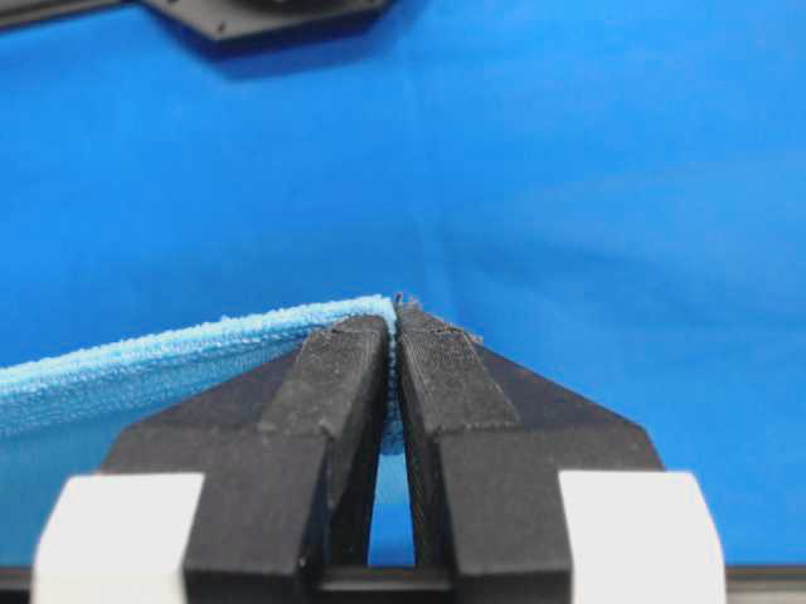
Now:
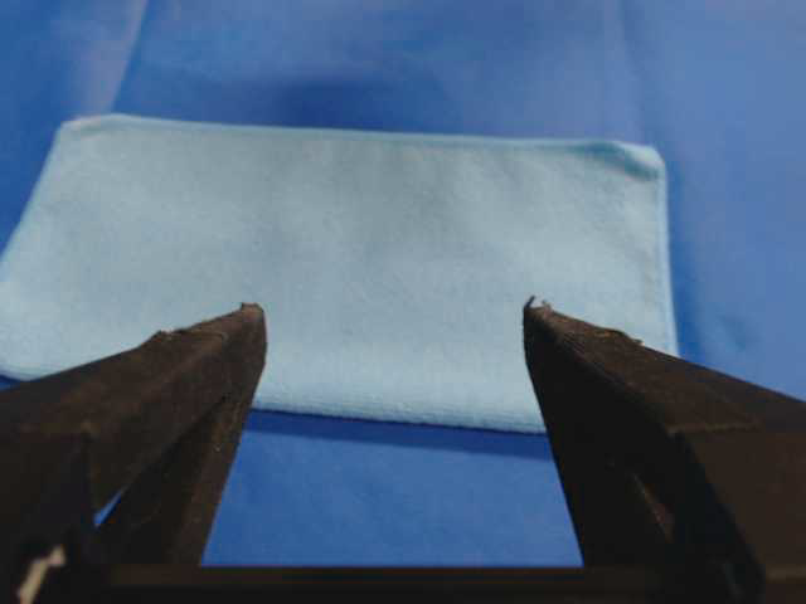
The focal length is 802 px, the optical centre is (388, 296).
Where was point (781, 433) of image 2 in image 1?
on the gripper
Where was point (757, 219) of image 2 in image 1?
out of view
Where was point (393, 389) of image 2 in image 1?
out of view
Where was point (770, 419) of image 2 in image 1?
on the gripper
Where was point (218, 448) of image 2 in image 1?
on the gripper
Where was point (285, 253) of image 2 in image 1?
out of view
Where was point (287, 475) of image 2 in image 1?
out of view
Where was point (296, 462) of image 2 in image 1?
out of view
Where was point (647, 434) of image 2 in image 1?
on the gripper
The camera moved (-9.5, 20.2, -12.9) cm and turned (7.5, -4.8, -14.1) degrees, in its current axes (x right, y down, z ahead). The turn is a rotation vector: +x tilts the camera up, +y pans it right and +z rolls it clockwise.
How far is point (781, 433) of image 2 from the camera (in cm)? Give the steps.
Same point in image 1: it moves with the camera, so can't triangulate
Depth by eye: about 8.5 cm
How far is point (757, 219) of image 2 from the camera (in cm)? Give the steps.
Same point in image 1: out of view, so can't triangulate
Depth by eye: about 35.6 cm
